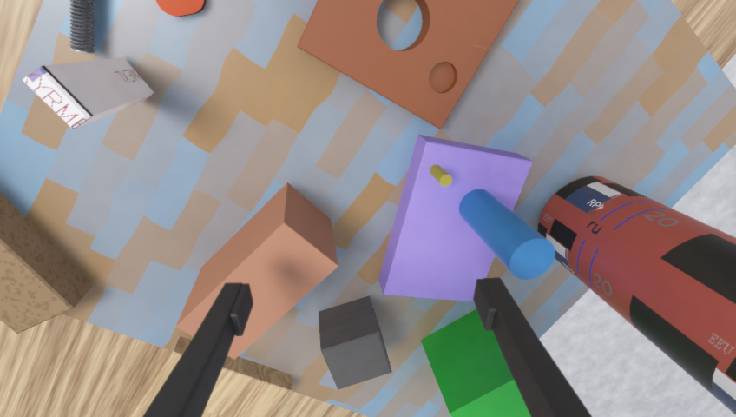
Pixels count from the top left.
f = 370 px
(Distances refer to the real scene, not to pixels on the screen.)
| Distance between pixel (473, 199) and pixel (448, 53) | 3 inches |
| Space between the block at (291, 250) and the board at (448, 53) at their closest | 2 inches |
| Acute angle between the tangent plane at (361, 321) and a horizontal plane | 90 deg |
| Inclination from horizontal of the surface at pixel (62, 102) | 0 deg |
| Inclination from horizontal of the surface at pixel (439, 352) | 90 deg |
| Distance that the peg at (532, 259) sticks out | 2 inches |
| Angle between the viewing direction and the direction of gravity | 26 deg |
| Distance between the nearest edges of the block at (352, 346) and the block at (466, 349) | 1 inch |
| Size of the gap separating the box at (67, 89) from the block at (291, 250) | 3 inches |
